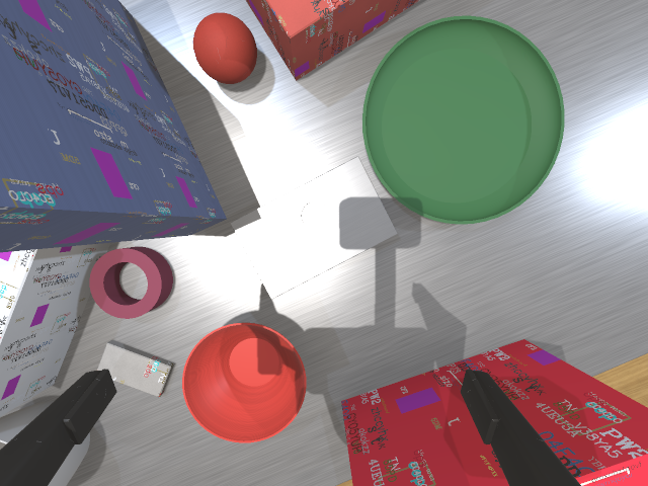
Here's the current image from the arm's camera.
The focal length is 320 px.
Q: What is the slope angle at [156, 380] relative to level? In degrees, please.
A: 0°
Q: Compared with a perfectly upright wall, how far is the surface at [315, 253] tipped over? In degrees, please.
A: 90°
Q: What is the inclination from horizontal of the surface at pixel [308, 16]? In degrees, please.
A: 1°
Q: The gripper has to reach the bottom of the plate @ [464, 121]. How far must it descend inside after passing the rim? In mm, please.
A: 12 millimetres
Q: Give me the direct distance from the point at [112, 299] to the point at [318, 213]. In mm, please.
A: 165 millimetres
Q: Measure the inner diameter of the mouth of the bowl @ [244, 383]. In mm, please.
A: 83 millimetres
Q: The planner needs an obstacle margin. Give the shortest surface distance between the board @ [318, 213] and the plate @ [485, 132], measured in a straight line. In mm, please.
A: 5 millimetres
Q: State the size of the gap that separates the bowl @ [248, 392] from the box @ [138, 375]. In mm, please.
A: 32 millimetres
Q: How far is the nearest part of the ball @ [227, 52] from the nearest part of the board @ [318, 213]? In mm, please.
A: 85 millimetres
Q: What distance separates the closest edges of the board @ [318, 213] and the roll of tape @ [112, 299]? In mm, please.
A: 61 millimetres
